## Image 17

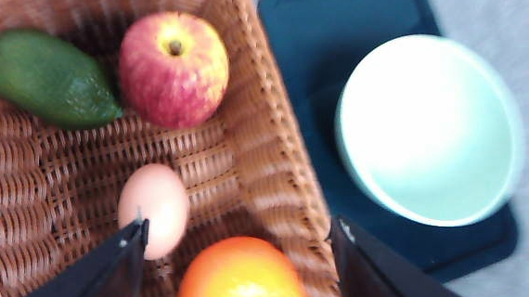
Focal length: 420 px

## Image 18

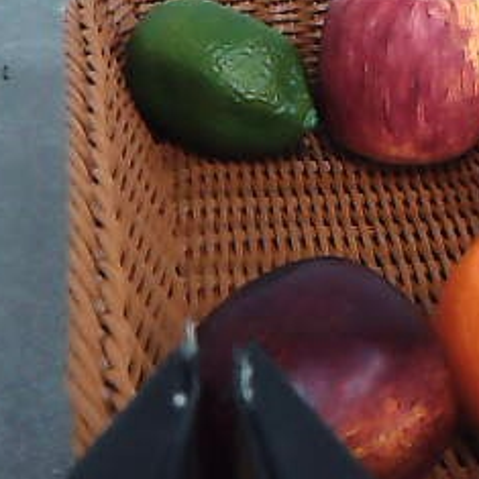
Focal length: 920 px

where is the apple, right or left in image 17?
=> left
